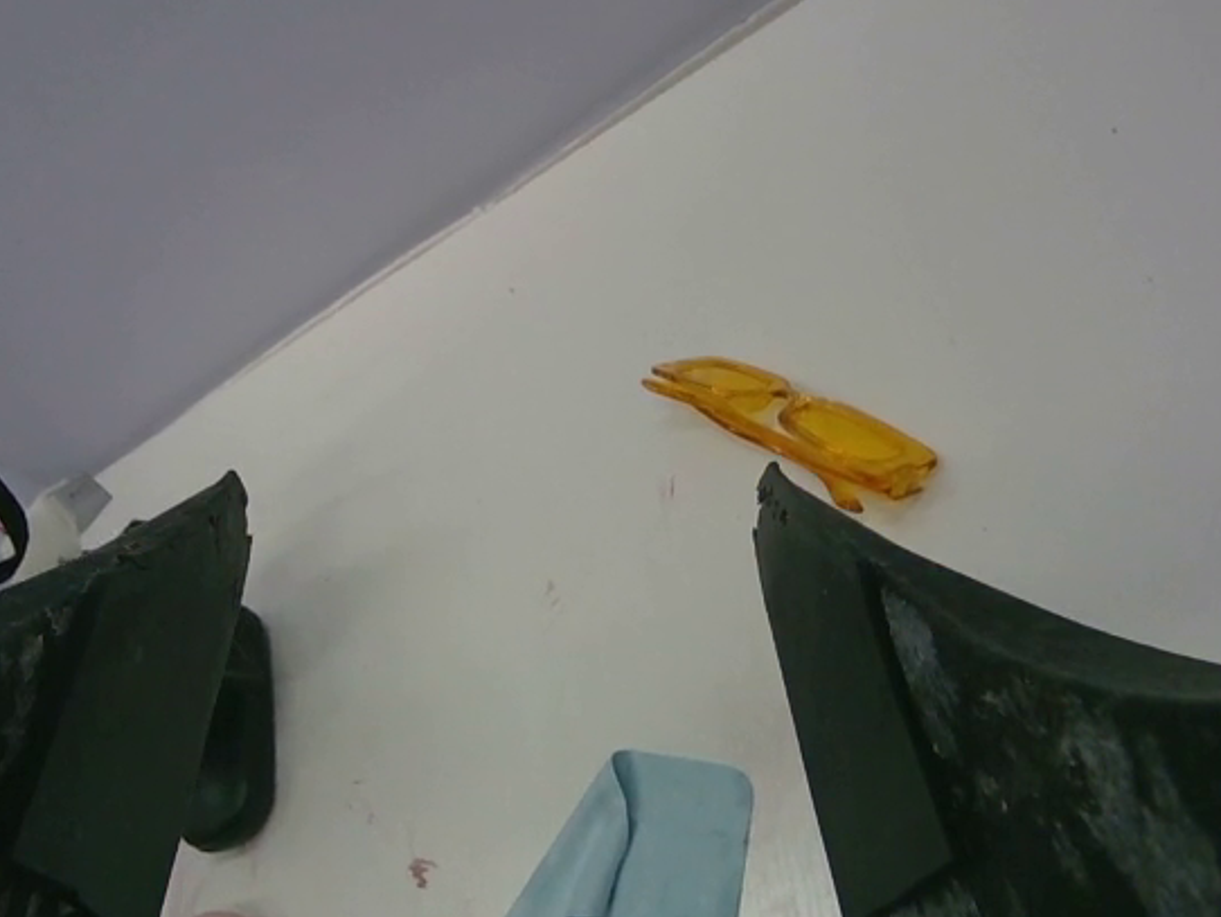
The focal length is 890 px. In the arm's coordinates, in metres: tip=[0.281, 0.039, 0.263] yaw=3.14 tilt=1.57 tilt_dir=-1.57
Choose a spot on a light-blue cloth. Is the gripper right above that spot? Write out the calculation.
Light-blue cloth: pixel (652, 843)
Where the gripper would land: (974, 808)
Offset right in the picture ≈ -0.129 m
Offset up in the picture ≈ 0.008 m (measured parallel to the ground, though from here the point appears below the landing spot)
Picture right, in the arm's axes = (cos(yaw), sin(yaw)) = (cos(3.14), sin(3.14)) = (-1.000, 0.002)
Picture up, in the arm's axes = (-sin(yaw), cos(yaw)) = (-0.002, -1.000)
Move = offset right × picture right + offset up × picture up = -0.129 × (-1.000, 0.002) + 0.008 × (-0.002, -1.000) = (0.129, -0.008) m
New position = tip + move = (0.281, 0.039) + (0.129, -0.008) = (0.410, 0.031) m
Length of the move = √(0.129² + (-0.008)²) = 0.129 m
Lined up (within 0.02 m)? 0.129 ≥ 0.02, so no
